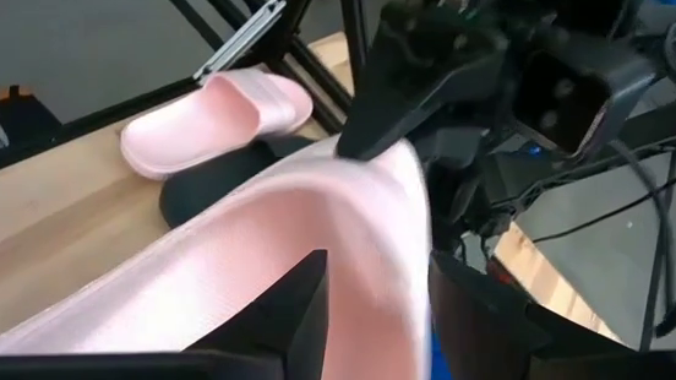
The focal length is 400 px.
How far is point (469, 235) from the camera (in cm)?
56.0
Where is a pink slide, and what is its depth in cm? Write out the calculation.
Pixel: (250, 103)
Opposite edges: (123, 150), (300, 86)
Size in pixels = √((300 - 123)² + (150 - 86)²) = 188 px
Actual size ≈ 23.7 cm
Distance = focal length × actual size / size in pixels = 400 × 23.7 / 188 = 50.4 cm
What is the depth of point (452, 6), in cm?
15.4
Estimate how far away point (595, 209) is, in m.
2.486
